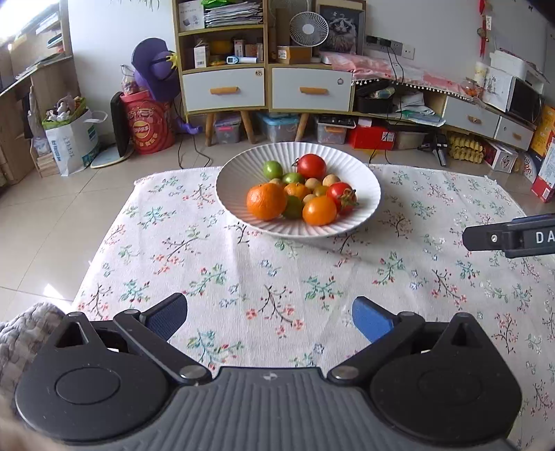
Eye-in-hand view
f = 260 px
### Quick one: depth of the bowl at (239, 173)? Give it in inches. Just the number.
13.6

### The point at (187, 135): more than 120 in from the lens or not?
No.

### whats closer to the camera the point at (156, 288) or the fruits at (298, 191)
point at (156, 288)

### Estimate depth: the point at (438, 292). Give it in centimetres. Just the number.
23.8

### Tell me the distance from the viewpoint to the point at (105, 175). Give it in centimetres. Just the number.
107.5

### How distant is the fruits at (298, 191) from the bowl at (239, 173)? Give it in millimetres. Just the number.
90

